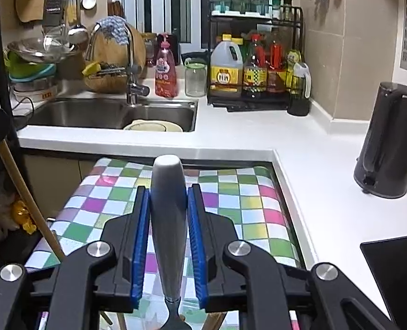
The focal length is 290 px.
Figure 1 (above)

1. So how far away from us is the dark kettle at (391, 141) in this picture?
Around 52.4 centimeters
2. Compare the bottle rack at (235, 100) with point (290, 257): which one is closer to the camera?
Point (290, 257)
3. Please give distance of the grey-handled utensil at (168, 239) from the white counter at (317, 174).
Around 63.1 centimeters
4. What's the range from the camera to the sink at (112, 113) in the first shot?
Around 114.1 centimeters
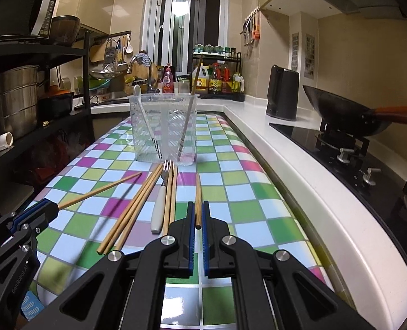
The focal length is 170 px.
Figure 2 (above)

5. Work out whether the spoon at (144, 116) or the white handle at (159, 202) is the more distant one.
The spoon
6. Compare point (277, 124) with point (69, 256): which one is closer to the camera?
Point (69, 256)
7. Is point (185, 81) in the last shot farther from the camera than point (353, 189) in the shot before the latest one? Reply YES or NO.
YES
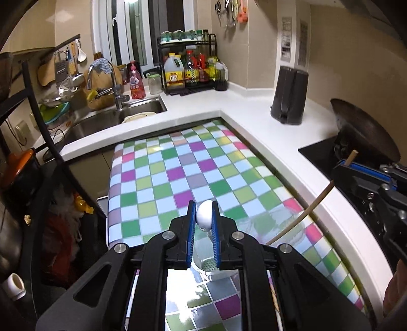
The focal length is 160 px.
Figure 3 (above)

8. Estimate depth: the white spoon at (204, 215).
Around 10.2 centimeters
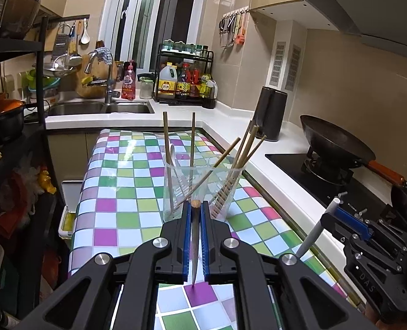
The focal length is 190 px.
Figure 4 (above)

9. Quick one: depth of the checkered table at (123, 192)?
Around 44.4 centimeters
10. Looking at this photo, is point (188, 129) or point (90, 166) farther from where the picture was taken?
Point (188, 129)
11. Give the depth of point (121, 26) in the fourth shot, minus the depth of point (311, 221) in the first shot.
51.1 centimeters
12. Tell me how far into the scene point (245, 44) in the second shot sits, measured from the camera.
Around 107.2 centimeters
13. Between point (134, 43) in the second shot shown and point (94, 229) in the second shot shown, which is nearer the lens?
Point (94, 229) in the second shot shown
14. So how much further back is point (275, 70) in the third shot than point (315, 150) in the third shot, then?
Around 31.5 centimeters
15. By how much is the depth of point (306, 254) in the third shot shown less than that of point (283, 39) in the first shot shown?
85.4 centimeters
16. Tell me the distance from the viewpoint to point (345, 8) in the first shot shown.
Around 69.3 centimeters
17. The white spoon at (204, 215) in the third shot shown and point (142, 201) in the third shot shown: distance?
Around 33.9 centimeters
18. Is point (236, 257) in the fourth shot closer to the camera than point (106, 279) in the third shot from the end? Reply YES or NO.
NO
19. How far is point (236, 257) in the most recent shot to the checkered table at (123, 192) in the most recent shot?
Around 43.1 centimeters
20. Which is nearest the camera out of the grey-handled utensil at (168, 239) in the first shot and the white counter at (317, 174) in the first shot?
The grey-handled utensil
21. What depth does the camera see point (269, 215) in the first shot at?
Around 61.0 centimeters
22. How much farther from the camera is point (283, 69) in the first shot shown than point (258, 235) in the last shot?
71.8 centimeters
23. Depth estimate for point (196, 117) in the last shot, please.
Around 99.4 centimeters
